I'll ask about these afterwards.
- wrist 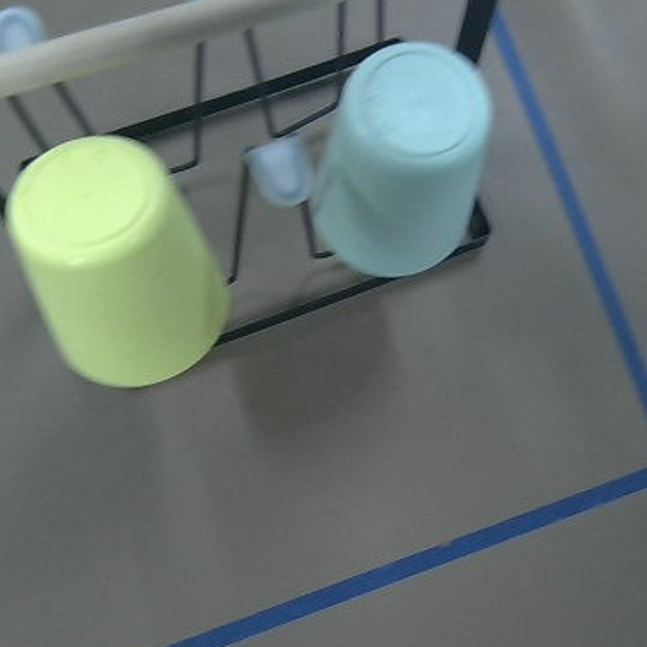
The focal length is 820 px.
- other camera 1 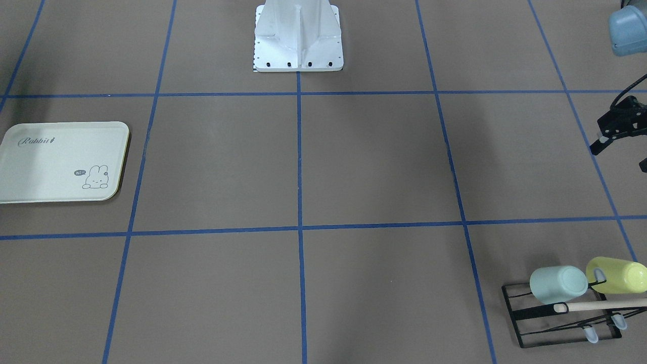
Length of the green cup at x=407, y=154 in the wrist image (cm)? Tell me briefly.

It's 10.5cm long.

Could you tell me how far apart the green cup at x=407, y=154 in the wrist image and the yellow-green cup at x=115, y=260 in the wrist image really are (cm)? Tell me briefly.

Approximately 11.4cm.

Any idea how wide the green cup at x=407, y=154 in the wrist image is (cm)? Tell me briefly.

Maybe 6.5cm.

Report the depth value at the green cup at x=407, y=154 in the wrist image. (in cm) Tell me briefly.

The depth is 30.8cm.

